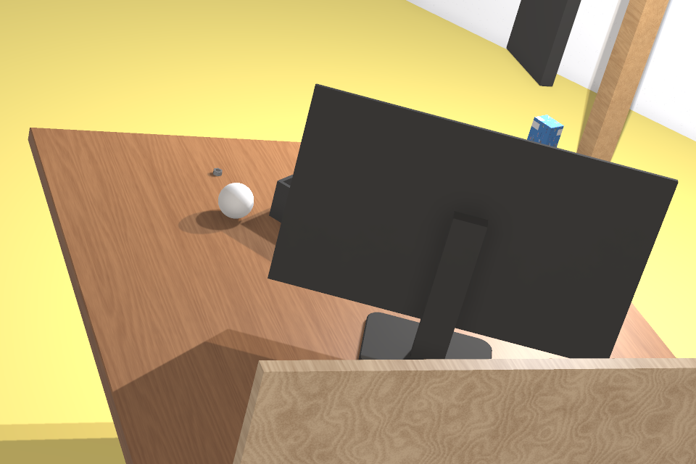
the monitor at (464, 232) z-depth (feet): 7.7
distance camera to the ball at (235, 200) (feet): 8.9
the spot at (270, 425)/the spot at (259, 201) farther from lens: spot at (259, 201)
the spot at (407, 320) camera depth (feet): 8.5
